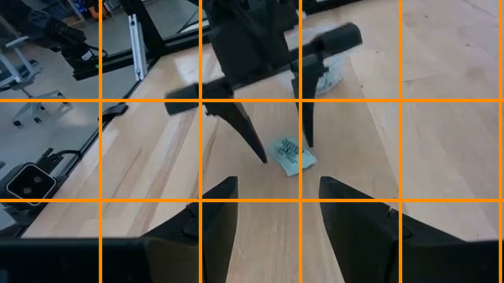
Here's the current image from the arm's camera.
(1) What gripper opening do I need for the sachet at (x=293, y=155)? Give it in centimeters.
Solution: Side to side, the width of the sachet at (x=293, y=155) is about 3.3 cm.
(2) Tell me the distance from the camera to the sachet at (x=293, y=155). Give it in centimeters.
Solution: As far as I can tell, the sachet at (x=293, y=155) is 27.1 cm from the camera.
